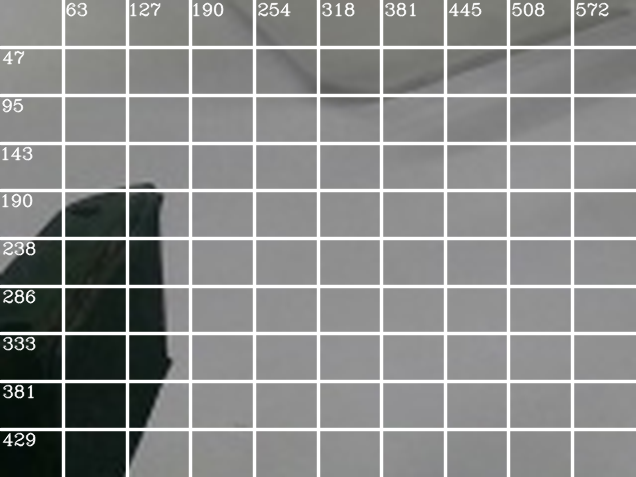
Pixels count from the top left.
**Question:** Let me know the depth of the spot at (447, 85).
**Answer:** 11 inches

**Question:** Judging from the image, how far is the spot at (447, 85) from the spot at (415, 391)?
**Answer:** 5 inches

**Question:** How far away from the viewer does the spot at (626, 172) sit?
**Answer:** 10 inches

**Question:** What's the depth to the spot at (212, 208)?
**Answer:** 9 inches

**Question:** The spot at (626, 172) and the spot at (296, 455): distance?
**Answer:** 5 inches

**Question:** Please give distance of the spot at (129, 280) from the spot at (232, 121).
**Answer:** 7 inches

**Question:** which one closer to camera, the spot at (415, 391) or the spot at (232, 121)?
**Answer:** the spot at (415, 391)

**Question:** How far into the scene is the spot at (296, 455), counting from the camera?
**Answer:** 7 inches

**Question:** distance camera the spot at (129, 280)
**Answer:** 3 inches

